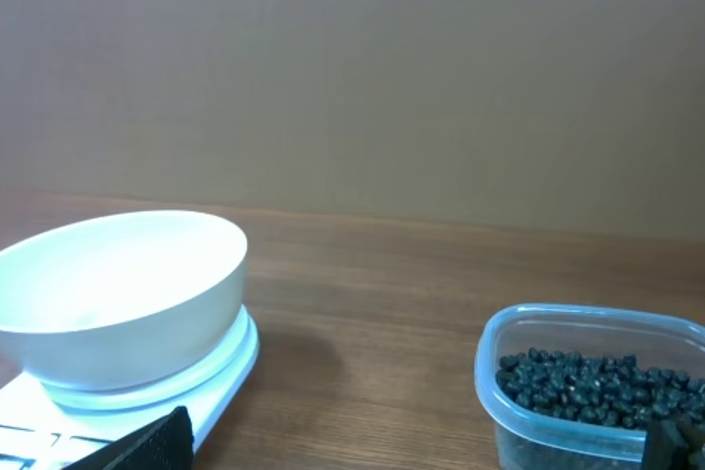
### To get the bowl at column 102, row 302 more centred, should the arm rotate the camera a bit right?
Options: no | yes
no

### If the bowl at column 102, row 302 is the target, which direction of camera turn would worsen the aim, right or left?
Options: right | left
right

